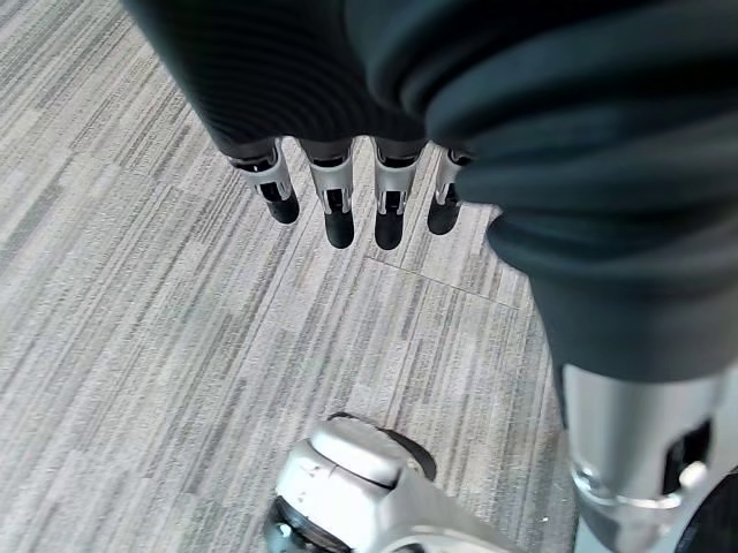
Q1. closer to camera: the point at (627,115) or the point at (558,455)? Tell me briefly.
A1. Pretty sure it's the point at (627,115).

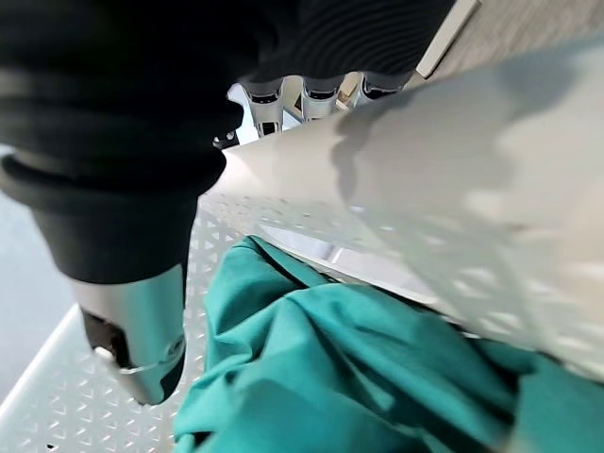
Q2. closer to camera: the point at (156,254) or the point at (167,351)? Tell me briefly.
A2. Pretty sure it's the point at (156,254).

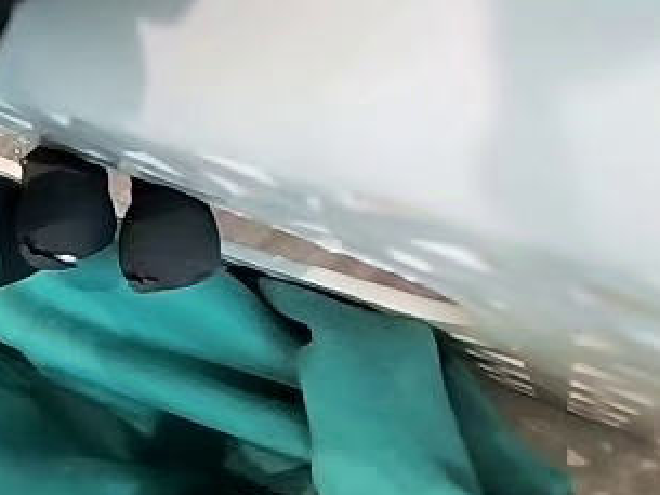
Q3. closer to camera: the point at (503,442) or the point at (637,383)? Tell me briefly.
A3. Pretty sure it's the point at (637,383).

